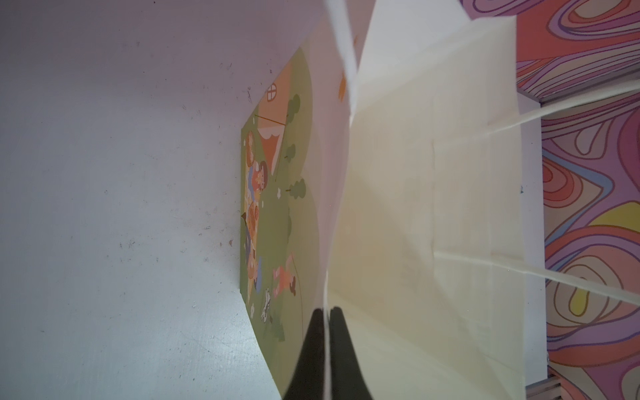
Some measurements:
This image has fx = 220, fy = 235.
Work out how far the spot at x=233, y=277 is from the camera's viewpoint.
30.5cm
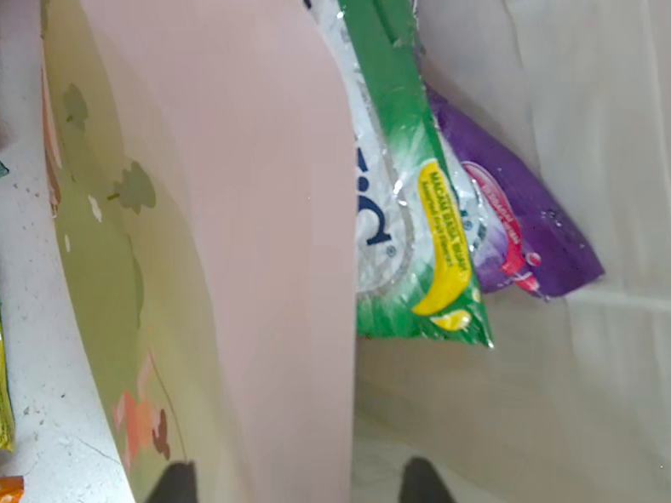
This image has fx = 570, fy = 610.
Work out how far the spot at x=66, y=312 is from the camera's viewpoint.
30.3cm
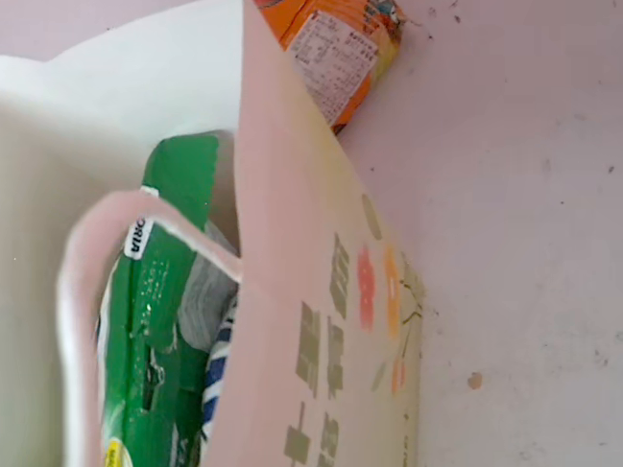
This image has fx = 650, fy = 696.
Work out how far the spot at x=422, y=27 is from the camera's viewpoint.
43.8cm
